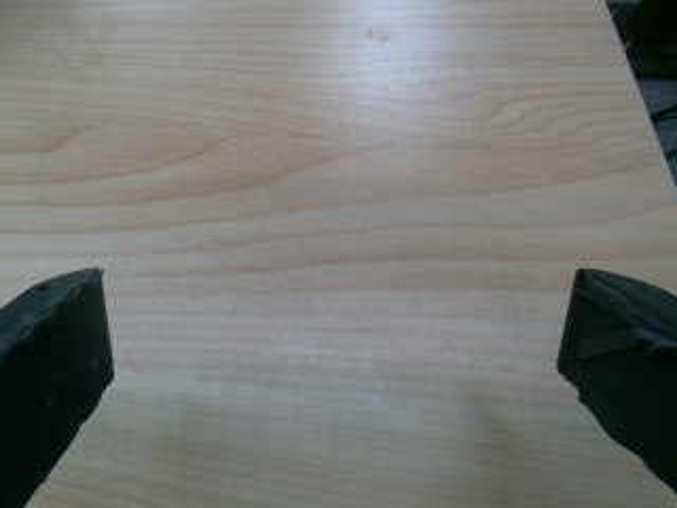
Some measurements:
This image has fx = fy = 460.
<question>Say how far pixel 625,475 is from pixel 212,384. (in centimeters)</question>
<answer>~9.8 centimeters.</answer>
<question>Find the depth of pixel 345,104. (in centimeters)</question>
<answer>~16.9 centimeters.</answer>
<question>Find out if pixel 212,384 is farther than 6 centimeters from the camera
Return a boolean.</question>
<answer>True</answer>
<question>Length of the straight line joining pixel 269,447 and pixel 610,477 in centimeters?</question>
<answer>~7.8 centimeters.</answer>
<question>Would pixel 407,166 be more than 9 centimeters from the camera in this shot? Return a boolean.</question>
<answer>True</answer>
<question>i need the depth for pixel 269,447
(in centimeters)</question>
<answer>~10.9 centimeters.</answer>
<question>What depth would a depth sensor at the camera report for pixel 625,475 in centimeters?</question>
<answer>~11.0 centimeters.</answer>
